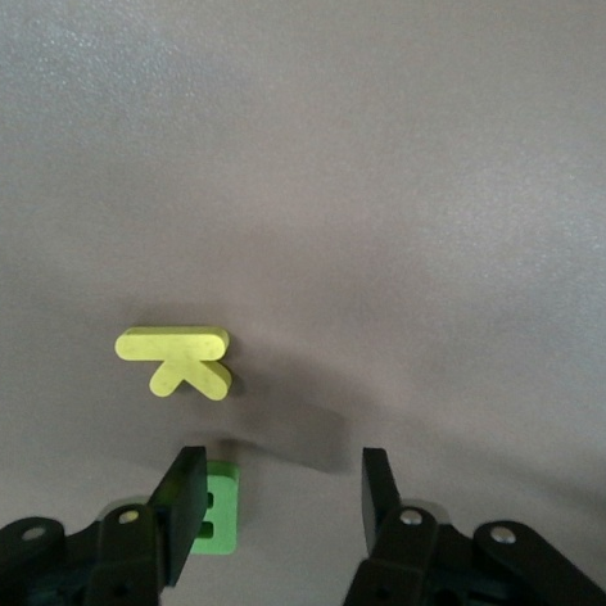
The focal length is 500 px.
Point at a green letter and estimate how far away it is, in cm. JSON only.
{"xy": [215, 506], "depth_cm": 16.5}
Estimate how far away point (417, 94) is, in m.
0.141
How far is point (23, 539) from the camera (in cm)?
10.4
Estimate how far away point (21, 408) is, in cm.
16.3
